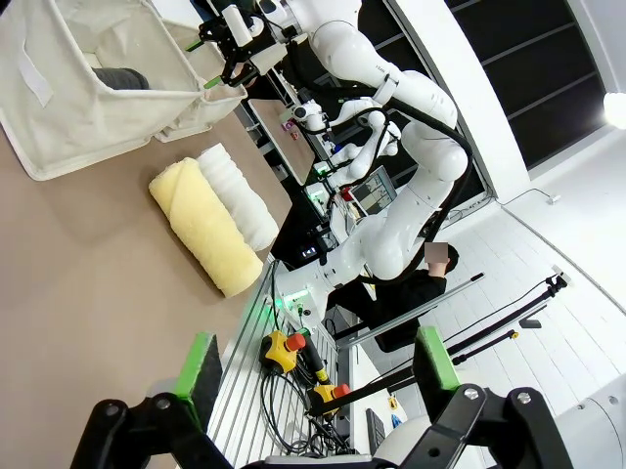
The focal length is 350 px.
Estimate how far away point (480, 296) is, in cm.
324.4
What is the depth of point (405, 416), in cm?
144.8
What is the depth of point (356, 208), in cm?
338.7
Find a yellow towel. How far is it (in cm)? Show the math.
Pixel: (202, 224)
Opposite edges: (167, 168), (245, 289)
Size in the image = √((245 − 167)² + (289 − 168)²) = 144 px
True size ≈ 21.2 cm
Depth = focal length × true size ÷ size in the image = 350 × 21.2 ÷ 144 = 51.5 cm
